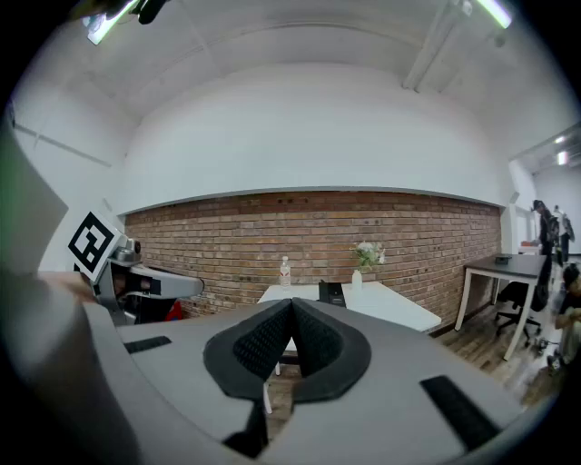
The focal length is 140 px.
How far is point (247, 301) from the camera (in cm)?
99.5
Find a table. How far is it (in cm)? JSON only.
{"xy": [391, 306], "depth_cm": 53.2}
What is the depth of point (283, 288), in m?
0.850
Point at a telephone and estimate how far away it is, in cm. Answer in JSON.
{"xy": [330, 293], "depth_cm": 62.2}
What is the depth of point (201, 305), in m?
1.036
